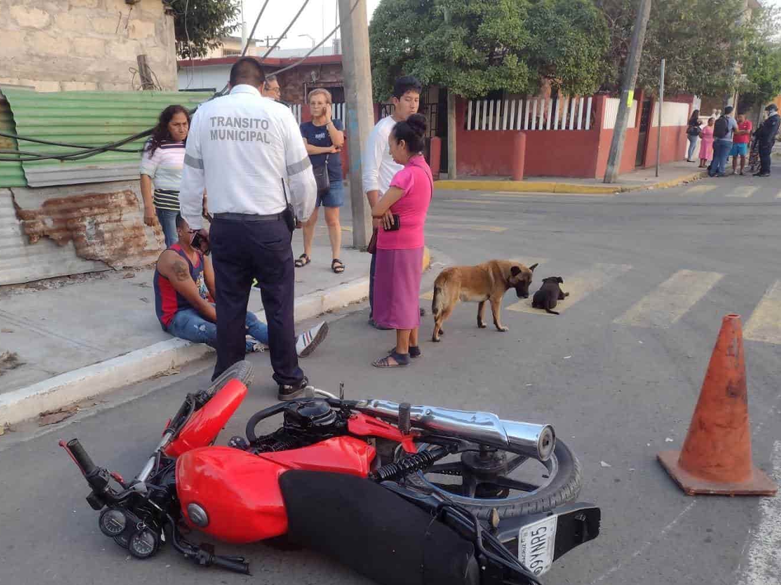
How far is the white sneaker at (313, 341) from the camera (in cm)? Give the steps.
Opposite edges: (296, 350), (328, 326)
Physical span parallel to the image plane ≈ 31.2 cm
Span in pixels = √((328 - 296)² + (350 - 326)²) = 40 px
Focal length ≈ 720 px
Depth = focal length × physical span / span in pixels = 720 × 31.2 / 40 = 561.6 cm
